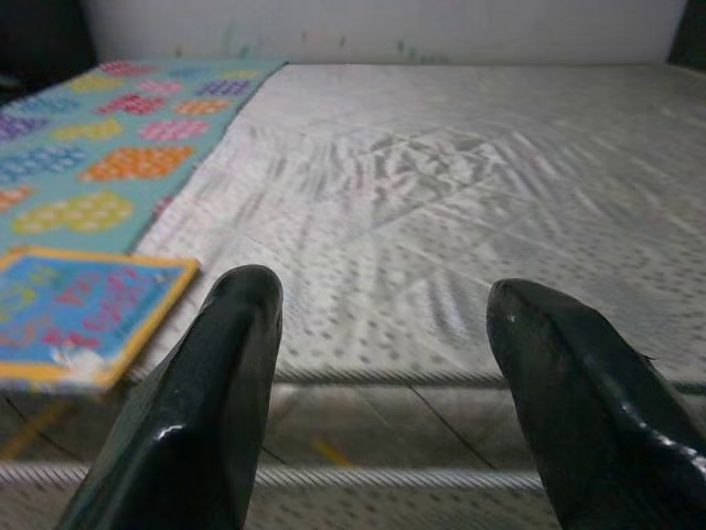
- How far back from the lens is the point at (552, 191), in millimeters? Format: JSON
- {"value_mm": 579}
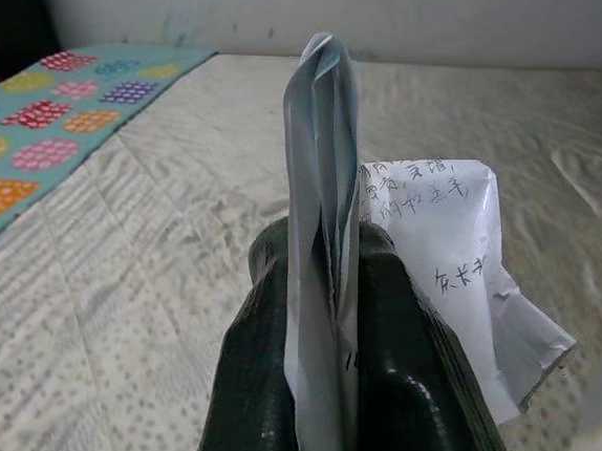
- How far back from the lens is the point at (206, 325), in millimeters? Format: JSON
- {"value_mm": 513}
